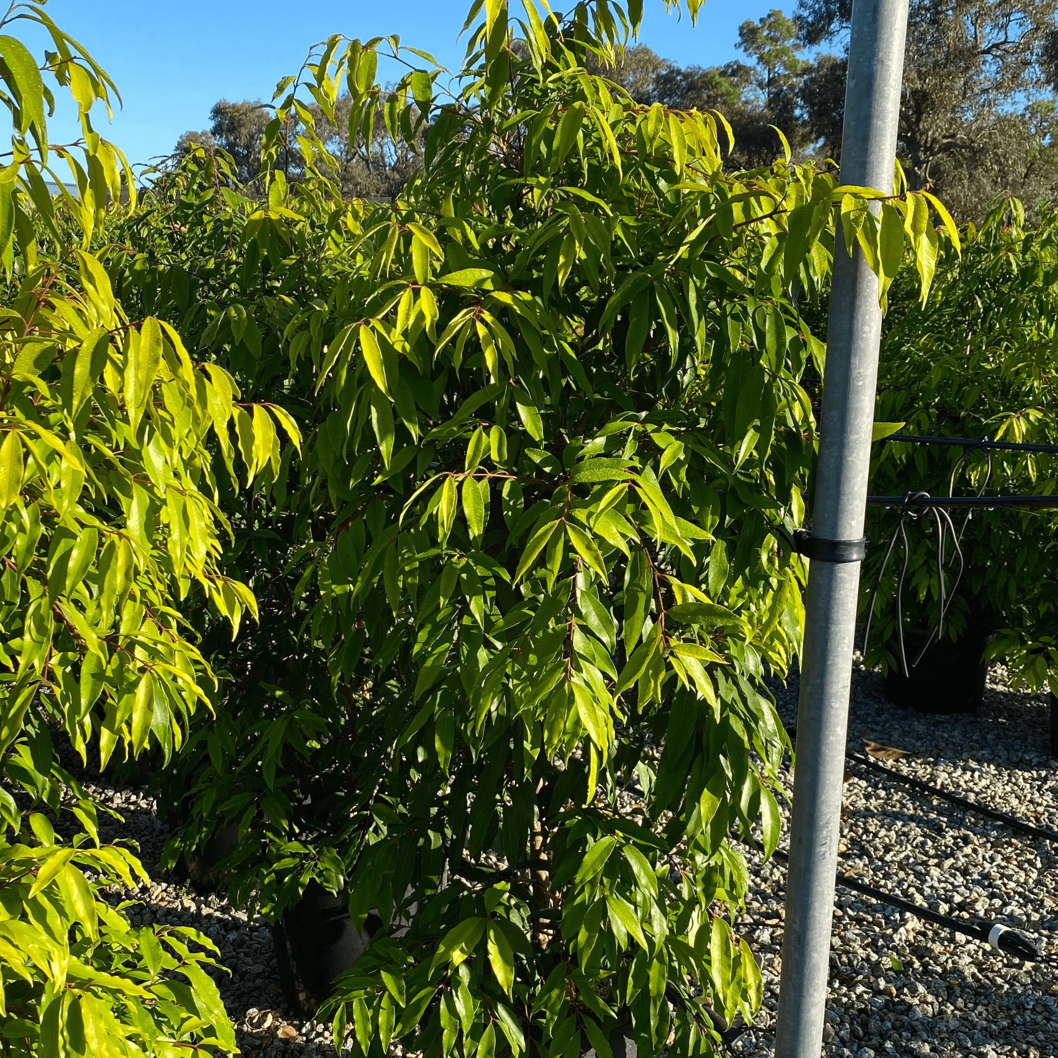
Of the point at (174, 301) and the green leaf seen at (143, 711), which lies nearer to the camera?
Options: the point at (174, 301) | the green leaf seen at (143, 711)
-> the green leaf seen at (143, 711)
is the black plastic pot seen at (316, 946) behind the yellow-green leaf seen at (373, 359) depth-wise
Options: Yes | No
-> Yes
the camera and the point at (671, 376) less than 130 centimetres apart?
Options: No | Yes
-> No
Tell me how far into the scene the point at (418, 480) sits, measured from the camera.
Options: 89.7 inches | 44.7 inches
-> 89.7 inches
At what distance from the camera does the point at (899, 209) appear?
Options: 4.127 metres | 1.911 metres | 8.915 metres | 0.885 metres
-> 1.911 metres
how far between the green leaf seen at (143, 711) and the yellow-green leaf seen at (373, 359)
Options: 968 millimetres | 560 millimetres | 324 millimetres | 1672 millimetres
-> 560 millimetres
